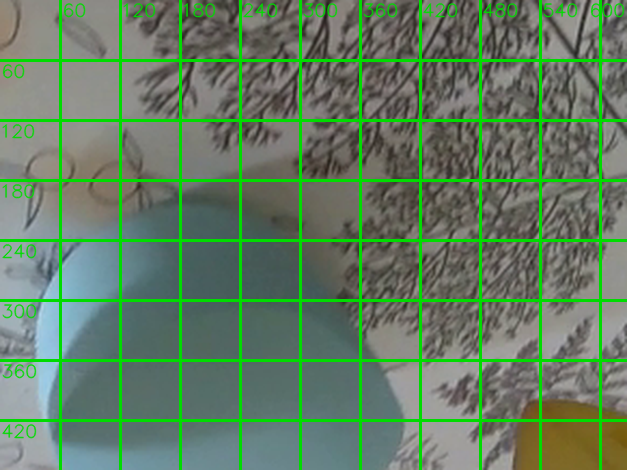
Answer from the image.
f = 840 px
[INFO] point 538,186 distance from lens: 144 millimetres
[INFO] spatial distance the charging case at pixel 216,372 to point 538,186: 68 millimetres
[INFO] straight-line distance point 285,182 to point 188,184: 15 millimetres
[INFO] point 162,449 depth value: 110 millimetres
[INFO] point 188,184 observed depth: 115 millimetres
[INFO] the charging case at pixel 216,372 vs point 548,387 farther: Point 548,387
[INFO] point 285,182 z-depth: 122 millimetres
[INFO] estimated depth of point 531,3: 117 millimetres
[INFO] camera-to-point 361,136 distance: 121 millimetres
